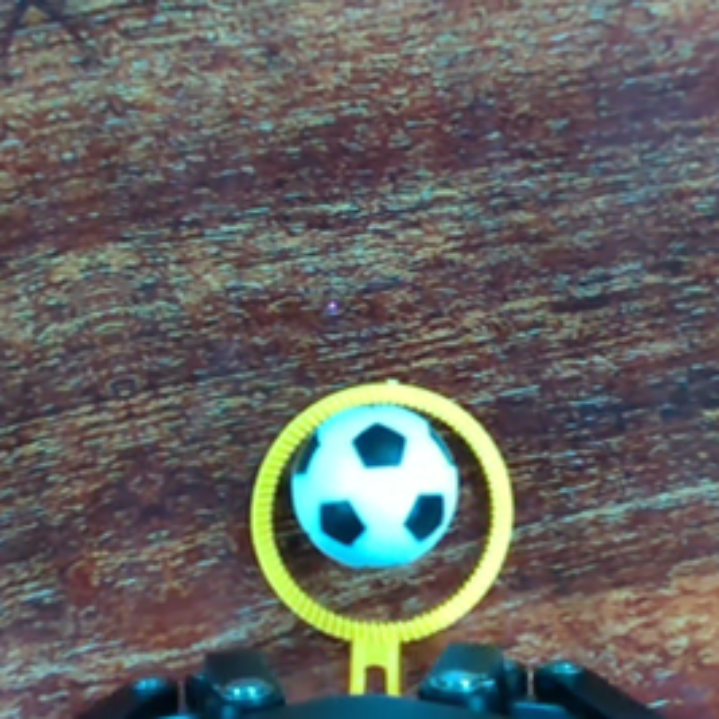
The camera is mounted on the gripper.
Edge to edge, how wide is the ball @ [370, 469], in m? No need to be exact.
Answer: 0.03 m.
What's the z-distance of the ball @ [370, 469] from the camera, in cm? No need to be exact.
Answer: 24 cm.
